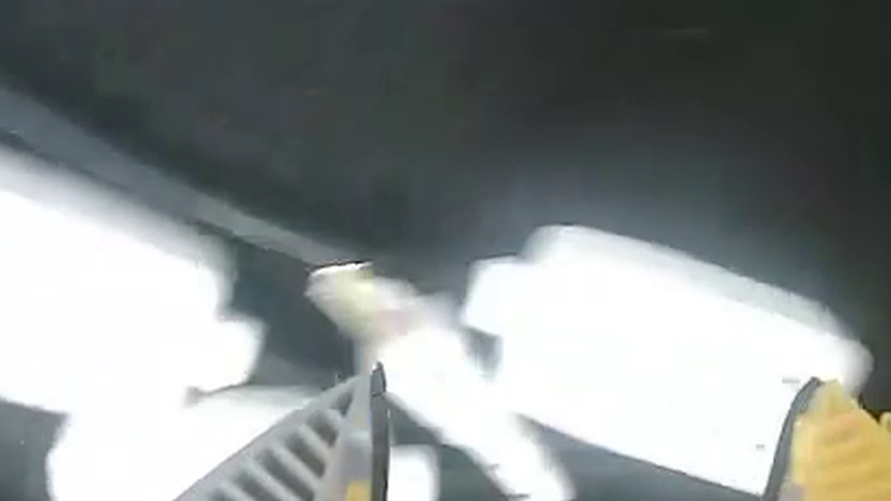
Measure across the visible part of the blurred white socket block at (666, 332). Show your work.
True size ≈ 3.4 cm
Edges: (622, 453), (693, 259)
Apparent size = √((693 - 622)² + (453 - 259)²) = 207 px
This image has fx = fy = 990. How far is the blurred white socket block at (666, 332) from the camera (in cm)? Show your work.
Distance = focal length · true size / apparent size = 990 · 3.4 / 207 = 16.3 cm
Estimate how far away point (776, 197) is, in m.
0.146
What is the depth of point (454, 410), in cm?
15.7
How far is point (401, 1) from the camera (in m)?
0.133
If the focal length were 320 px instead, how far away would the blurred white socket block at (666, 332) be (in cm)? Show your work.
Distance = focal length · true size / apparent size = 320 · 3.4 / 207 = 5.3 cm
